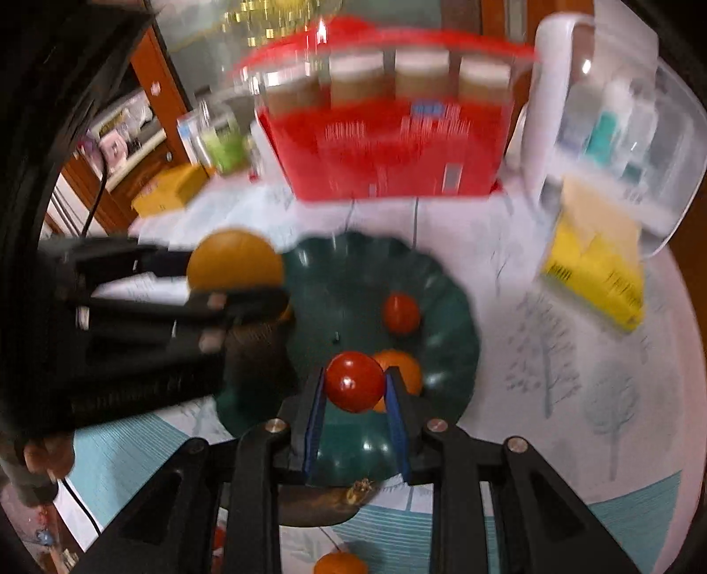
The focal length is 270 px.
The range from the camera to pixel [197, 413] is 22.3 centimeters.
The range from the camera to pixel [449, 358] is 20.4 centimeters.
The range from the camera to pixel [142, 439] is 20.9 centimeters.
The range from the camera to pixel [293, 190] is 34.4 centimeters.
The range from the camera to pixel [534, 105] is 20.3 centimeters.
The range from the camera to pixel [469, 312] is 21.1 centimeters.
